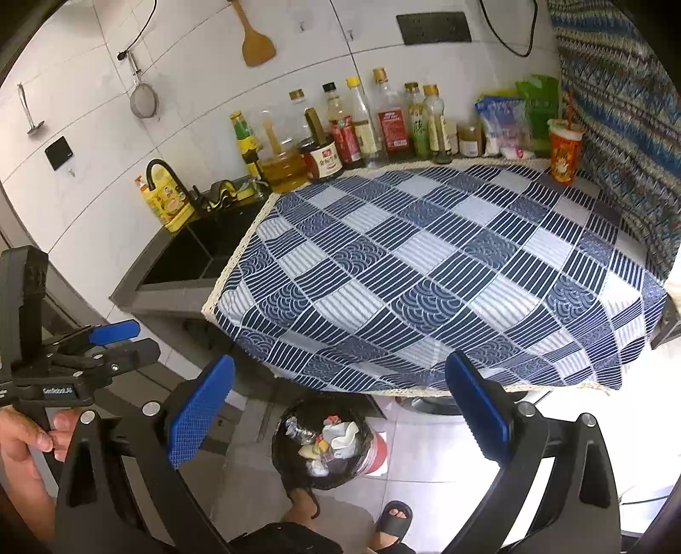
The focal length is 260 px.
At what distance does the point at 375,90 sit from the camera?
51.4cm

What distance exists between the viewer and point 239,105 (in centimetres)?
60.4

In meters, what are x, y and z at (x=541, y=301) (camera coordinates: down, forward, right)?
(0.024, 0.263, 0.265)

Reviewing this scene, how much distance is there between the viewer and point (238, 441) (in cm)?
106.5

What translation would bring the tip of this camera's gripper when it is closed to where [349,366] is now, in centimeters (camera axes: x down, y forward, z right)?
(13.2, 37.7, 2.3)

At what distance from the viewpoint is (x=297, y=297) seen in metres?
0.39

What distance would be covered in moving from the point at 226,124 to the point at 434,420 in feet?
4.41

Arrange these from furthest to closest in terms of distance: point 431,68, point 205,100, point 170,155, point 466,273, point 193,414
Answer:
point 170,155 > point 205,100 > point 431,68 > point 466,273 > point 193,414

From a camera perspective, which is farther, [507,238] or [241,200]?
[241,200]

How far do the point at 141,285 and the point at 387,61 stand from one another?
94.1 centimetres

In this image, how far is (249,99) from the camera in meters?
0.59

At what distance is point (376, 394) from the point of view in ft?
1.83

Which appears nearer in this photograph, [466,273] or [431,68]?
[466,273]

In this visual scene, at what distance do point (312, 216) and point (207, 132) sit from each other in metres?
0.53

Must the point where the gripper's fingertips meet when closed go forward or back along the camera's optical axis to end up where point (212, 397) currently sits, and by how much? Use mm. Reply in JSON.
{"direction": "back", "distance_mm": 37}

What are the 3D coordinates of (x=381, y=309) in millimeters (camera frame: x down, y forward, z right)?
(35, 338, 57)

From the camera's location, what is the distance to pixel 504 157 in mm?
498

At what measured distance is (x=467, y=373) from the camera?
92mm

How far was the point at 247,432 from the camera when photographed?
109.0 centimetres

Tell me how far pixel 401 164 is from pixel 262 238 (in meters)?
0.39

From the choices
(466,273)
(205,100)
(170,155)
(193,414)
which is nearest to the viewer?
(193,414)

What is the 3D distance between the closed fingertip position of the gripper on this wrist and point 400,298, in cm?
22.6

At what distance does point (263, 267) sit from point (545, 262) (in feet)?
1.59

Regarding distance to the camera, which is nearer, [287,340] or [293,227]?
[287,340]

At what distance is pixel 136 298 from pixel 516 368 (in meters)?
0.96

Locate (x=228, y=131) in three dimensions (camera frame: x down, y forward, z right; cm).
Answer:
(-48.0, 67.8, -34.7)

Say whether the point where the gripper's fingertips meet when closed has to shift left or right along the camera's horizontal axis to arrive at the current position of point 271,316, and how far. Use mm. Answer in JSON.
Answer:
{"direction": "left", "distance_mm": 104}
